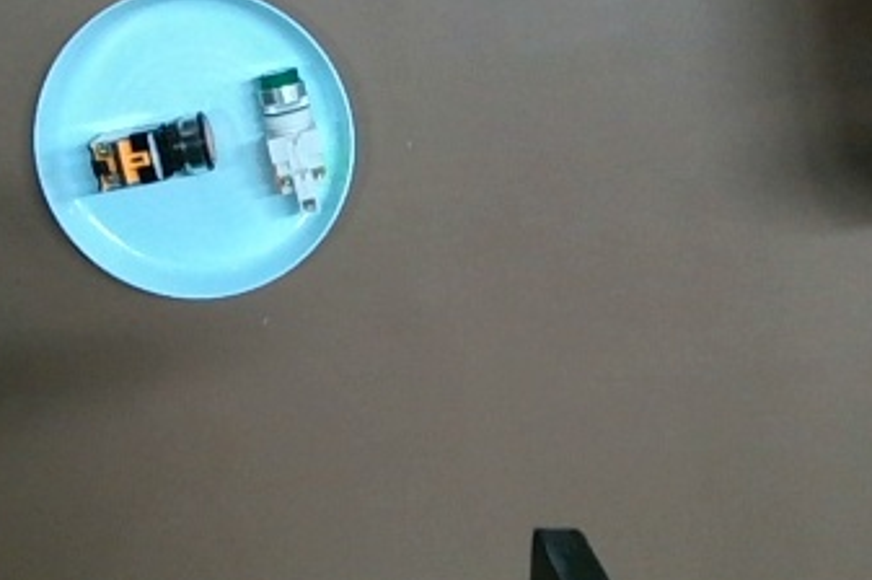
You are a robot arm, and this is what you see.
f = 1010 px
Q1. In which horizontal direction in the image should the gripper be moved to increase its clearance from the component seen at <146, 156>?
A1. Right

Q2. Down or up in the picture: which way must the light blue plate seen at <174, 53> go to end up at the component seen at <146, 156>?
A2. Down

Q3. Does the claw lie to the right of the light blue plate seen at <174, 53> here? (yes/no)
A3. Yes

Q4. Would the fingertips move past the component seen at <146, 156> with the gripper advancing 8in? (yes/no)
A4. No

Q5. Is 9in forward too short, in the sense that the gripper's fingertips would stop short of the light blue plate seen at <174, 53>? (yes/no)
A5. Yes

